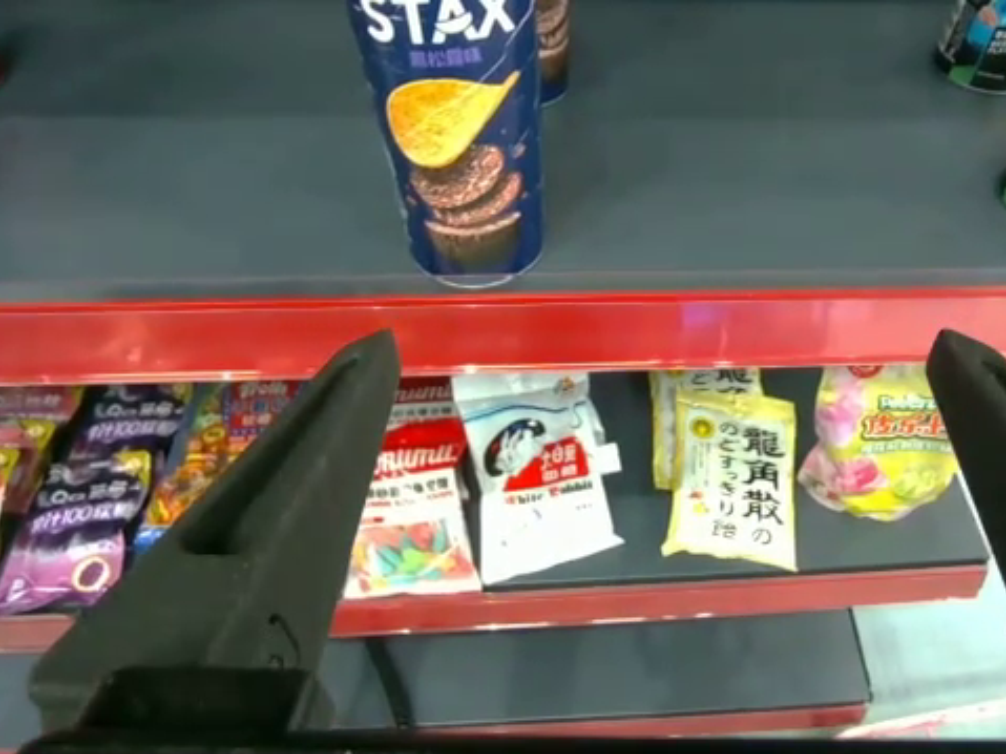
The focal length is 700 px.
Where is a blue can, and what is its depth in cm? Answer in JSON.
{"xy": [448, 49], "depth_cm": 23.9}
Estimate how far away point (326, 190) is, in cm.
37.3
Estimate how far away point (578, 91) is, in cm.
44.4
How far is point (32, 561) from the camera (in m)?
0.67
